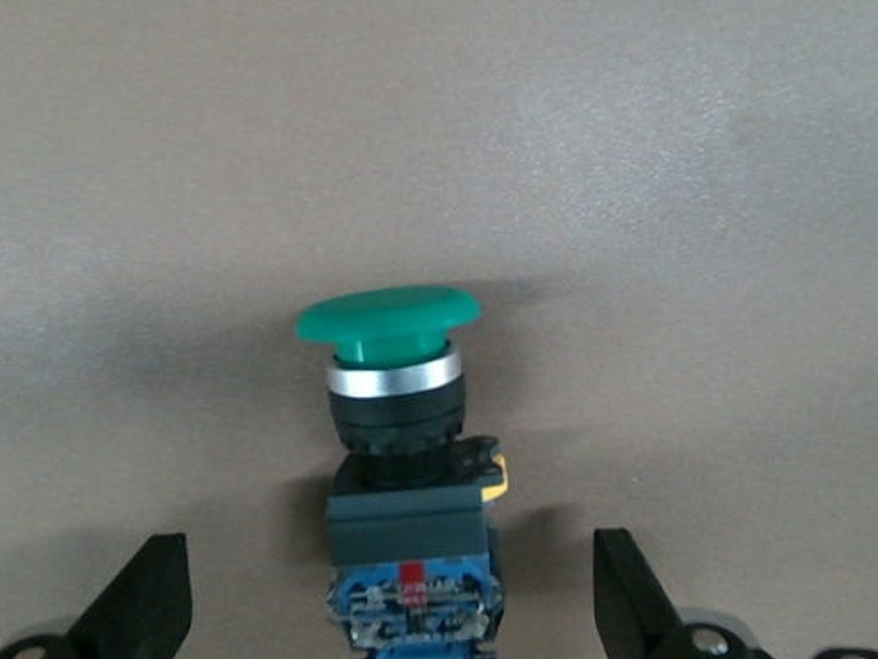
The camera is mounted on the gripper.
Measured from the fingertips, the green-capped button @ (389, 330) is 5.9 centimeters away.
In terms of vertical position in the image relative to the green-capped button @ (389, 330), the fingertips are further down.
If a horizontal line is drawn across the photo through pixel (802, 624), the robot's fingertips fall above it.
